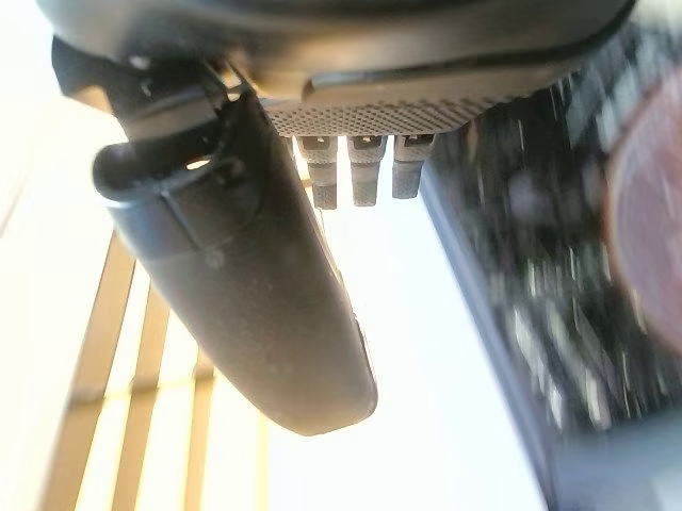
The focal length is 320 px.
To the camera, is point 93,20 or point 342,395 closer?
point 93,20

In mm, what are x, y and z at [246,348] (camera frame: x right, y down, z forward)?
(-19, 17, 67)

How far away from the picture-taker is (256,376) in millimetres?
73

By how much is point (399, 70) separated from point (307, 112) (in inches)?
1.22

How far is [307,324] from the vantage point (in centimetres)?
6.7

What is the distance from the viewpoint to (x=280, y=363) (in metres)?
0.070

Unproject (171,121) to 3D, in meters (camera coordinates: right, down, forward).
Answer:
(-0.025, -0.021, 0.047)

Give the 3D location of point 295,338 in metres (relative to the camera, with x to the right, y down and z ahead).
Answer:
(-0.009, 0.015, 0.067)

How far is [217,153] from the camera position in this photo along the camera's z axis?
47mm

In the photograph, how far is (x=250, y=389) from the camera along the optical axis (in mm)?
77

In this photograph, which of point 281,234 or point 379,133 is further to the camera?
point 379,133

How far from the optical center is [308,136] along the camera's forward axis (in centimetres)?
10.8

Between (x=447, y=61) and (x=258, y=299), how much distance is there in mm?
50

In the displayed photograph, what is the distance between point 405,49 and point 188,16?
2.9 cm

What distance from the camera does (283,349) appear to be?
6.8 cm

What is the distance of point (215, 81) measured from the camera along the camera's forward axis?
4.8 centimetres

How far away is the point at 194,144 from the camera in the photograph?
0.048 metres

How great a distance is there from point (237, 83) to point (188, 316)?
42 millimetres

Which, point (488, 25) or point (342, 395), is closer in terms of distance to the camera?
point (488, 25)
